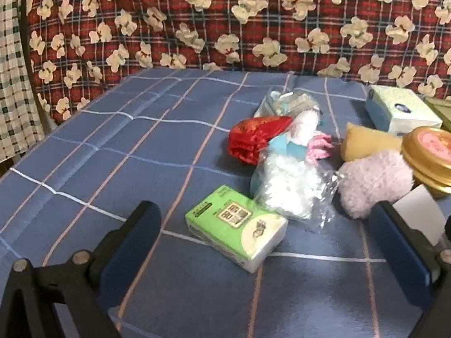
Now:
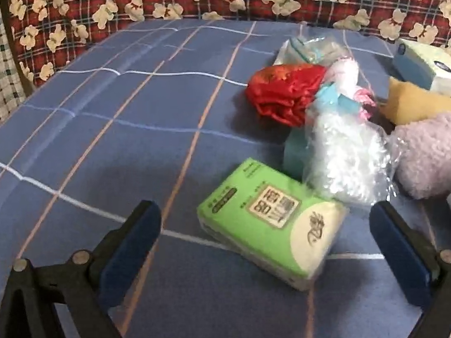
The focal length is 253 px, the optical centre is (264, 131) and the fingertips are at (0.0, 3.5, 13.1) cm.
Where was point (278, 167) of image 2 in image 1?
[244, 192]
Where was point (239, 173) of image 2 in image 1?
[215, 194]
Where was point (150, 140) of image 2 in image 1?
[156, 171]
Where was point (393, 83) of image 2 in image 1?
[348, 127]
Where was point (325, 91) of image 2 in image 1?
[276, 139]
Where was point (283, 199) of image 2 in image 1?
[241, 211]
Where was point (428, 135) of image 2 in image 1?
[363, 169]
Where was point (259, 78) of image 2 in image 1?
[237, 129]
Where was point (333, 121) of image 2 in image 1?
[276, 161]
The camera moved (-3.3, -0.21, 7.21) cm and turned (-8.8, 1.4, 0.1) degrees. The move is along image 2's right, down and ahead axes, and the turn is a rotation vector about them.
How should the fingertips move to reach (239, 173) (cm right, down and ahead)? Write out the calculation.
Match in image 1: (215, 194)
Lens distortion: too large to triangulate
Estimated depth ≈ 14.2 cm
Right of the camera = (x - centre x) · depth / focal length = (239 - 264) · 14.2 / 253 = -1.4 cm
Down from the camera = (y - centre y) · depth / focal length = (173 - 131) · 14.2 / 253 = 2.4 cm
Offset = (right, down, depth) - fingertips = (-1.4, 2.4, 14.2) - (0.0, 3.5, 13.1) = (-1.4, -1.1, 1.1) cm
Between the fingers? maybe
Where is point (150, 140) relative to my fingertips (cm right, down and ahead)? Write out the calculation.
Match in image 1: (156, 171)
Lens distortion: small
Corrected for the turn = (156, 171) rotated by (8.8, -1.4, -0.1) degrees = (150, 132)
Disparity in y = 132 - 140 = -8 px, too small to triangulate
Estimated depth ≈ 19.1 cm
Right of the camera ≈ -9.3 cm
Down from the camera ≈ 0.7 cm
Offset = (right, down, depth) - fingertips = (-9.3, 0.7, 19.1) - (0.0, 3.5, 13.1) = (-9.3, -2.8, 6.0) cm
Between the fingers? no
